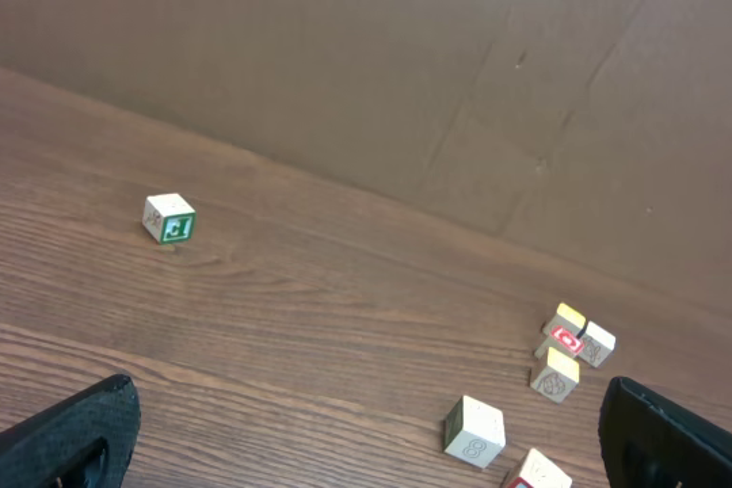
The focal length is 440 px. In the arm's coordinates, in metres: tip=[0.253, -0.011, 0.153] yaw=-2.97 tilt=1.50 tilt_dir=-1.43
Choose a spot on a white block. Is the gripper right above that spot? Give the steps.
White block: at (473, 433)
Where the gripper would land: below the image
Gap right in the image ≈ 0.132 m
Gap up in the image ≈ 0.118 m
Image right, in the arm's axes = (cos(yaw), sin(yaw)) = (cos(-2.97), sin(-2.97)) = (-0.985, -0.171)
Image up, in the arm's axes = (-sin(yaw), cos(yaw)) = (0.171, -0.985)
Move = gap right × image right + gap up × image up = 0.132 × (-0.985, -0.171) + 0.118 × (0.171, -0.985) = (-0.110, -0.139) m
Target = tip + move = (0.253, -0.011) + (-0.110, -0.139) = (0.143, -0.150) m
Length of the move = √((-0.110)² + (-0.139)²) = 0.177 m
Lined up (within 0.02 m)? 0.177 ≥ 0.02, so no
